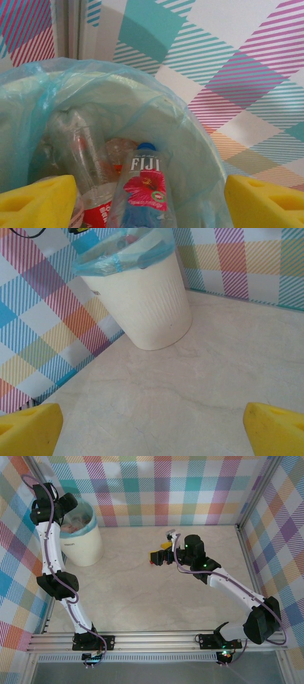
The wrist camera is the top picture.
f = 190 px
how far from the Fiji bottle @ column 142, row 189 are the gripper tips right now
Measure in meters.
0.086

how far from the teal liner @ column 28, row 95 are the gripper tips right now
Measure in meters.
0.161

